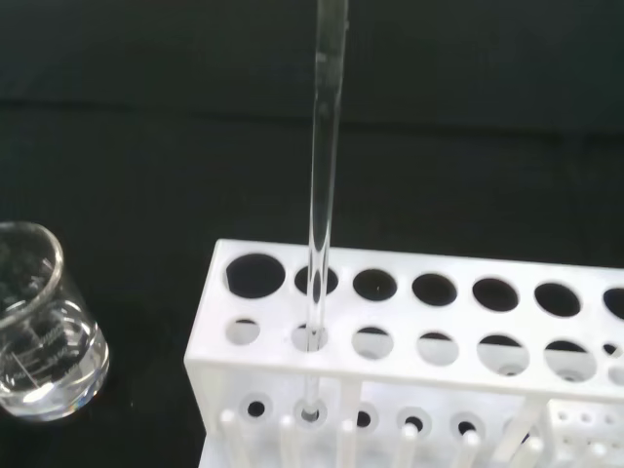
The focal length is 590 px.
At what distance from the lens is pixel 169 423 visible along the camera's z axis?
33.1 centimetres

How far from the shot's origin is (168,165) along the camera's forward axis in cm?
47.0

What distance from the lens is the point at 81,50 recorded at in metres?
0.574

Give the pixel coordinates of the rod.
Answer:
[326,184]

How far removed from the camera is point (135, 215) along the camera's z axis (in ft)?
1.423

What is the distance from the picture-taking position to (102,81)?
541 millimetres

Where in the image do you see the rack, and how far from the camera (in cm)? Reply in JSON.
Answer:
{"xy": [409, 351], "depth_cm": 26.2}

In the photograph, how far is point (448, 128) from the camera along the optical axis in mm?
500

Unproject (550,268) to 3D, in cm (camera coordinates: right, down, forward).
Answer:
(11.5, 1.7, 29.3)

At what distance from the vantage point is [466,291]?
0.931 feet

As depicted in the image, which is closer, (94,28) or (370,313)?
(370,313)

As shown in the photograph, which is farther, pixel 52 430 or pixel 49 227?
pixel 49 227

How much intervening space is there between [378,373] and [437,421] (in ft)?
0.312

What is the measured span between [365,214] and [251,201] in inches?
3.36

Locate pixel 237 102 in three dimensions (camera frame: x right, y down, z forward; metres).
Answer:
(-0.068, -0.116, 0.523)

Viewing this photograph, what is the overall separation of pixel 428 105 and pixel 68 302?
0.346 metres

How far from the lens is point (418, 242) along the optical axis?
418 mm

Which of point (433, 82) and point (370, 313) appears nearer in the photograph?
point (370, 313)

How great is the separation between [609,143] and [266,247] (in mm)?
333
